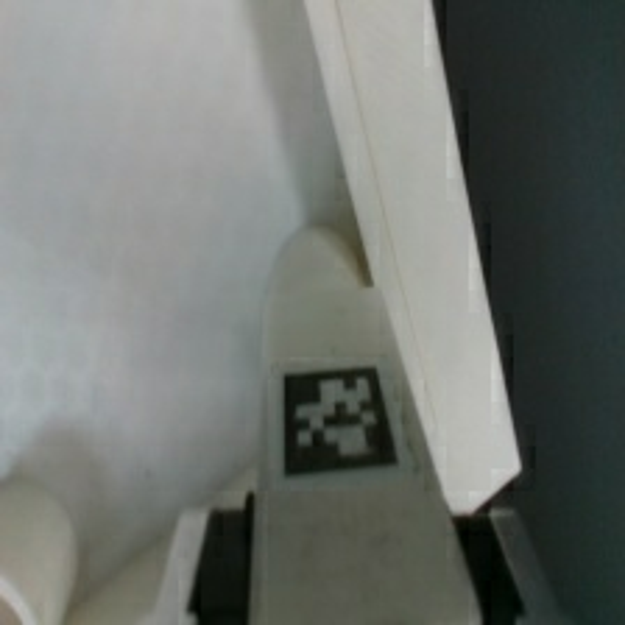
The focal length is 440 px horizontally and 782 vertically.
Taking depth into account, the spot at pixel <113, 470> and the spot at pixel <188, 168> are 0.067 metres apart.
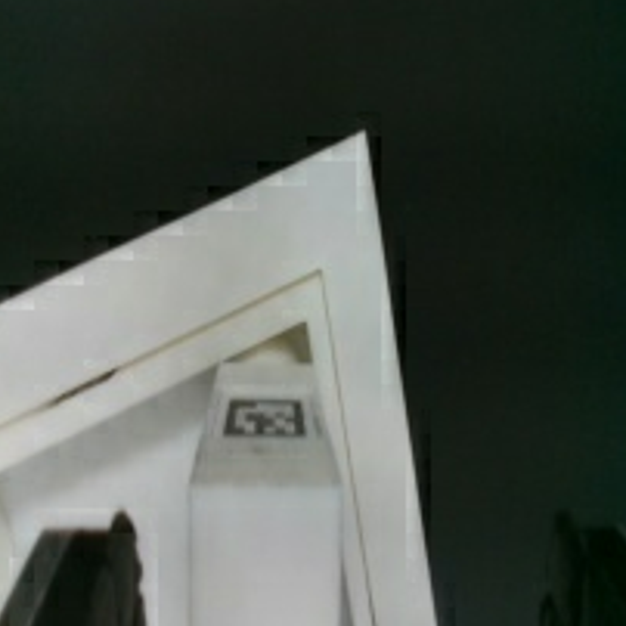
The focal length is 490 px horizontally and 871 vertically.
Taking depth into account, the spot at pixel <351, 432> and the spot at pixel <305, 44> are 0.081 metres apart.
